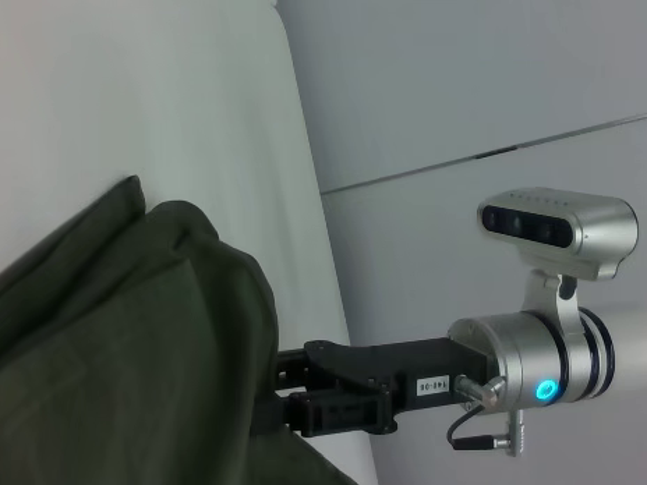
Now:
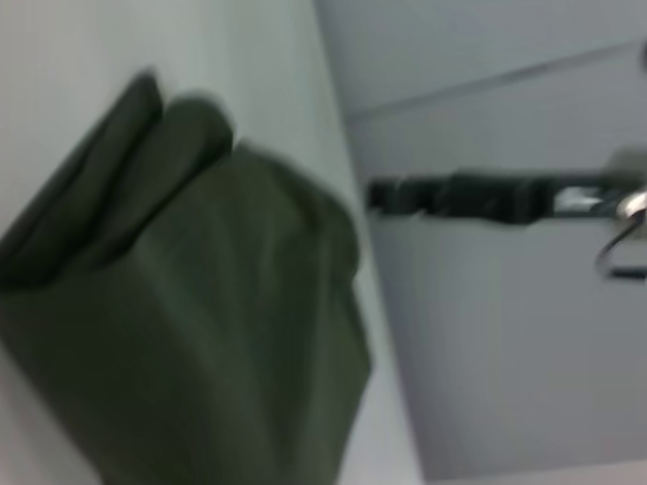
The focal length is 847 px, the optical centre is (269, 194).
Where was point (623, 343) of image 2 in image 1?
[582, 424]
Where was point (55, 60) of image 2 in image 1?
[37, 171]
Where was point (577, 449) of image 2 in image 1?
out of view
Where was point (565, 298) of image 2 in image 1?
hidden
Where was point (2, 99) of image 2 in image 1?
out of view
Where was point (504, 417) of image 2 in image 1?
out of view
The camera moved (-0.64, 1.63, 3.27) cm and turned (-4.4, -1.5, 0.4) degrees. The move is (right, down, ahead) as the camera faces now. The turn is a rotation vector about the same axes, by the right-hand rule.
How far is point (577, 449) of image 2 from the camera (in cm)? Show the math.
In image 1: out of view, so can't triangulate
Depth by eye ~ 80.7 cm
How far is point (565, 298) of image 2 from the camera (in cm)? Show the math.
In image 1: hidden, so can't triangulate
Depth by eye ~ 80.8 cm
